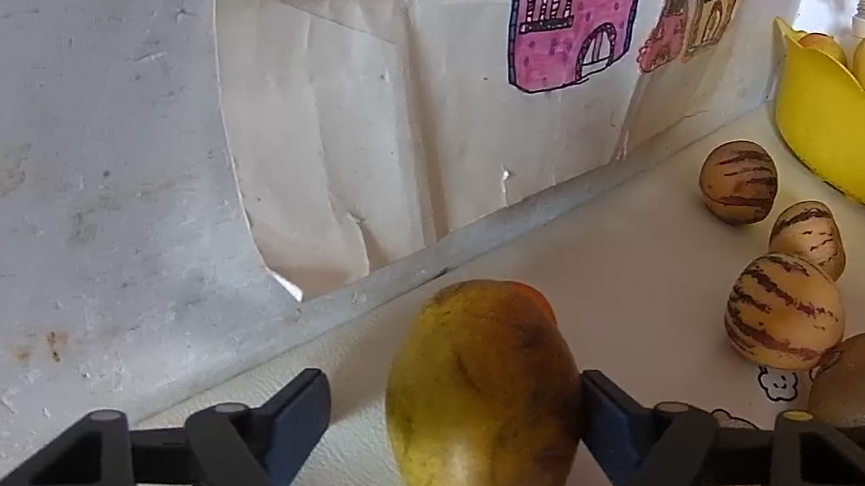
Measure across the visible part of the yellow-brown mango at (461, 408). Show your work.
Real size ≈ 4.6 cm
Endpoints: (385, 408), (579, 408)
Size in pixels = 579 - 385 = 194 px
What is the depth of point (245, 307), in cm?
15.9
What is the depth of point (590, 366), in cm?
19.9
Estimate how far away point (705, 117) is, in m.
0.38
